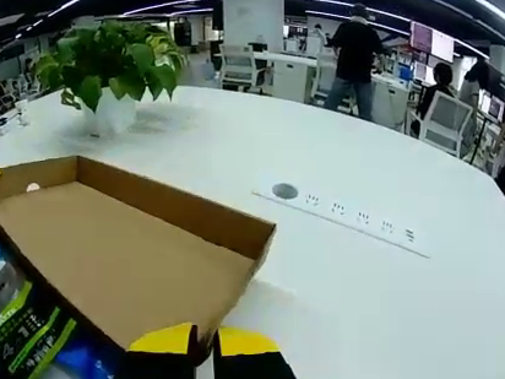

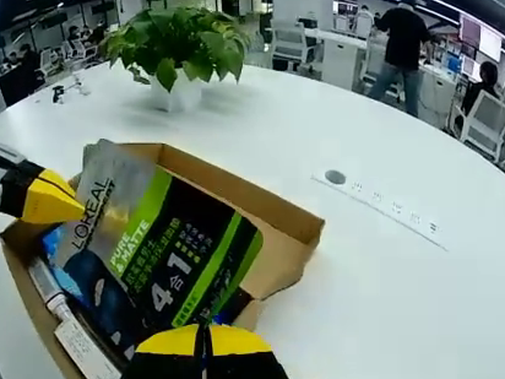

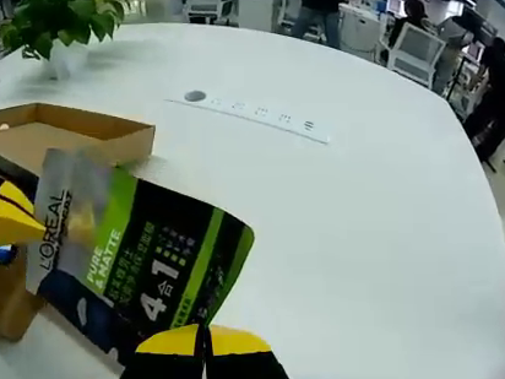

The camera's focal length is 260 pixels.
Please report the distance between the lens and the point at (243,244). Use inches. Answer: 4.7 in
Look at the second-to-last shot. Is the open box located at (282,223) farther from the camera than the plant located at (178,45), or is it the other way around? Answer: the plant
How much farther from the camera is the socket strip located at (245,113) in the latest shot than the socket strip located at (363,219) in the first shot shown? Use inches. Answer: 2.7 in
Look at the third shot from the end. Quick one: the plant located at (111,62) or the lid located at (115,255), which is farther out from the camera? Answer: the plant
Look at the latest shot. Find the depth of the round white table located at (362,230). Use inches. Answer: 11.6 in
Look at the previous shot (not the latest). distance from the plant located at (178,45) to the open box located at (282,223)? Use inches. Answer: 18.1 in
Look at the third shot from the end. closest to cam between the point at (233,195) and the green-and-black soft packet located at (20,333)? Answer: the green-and-black soft packet located at (20,333)
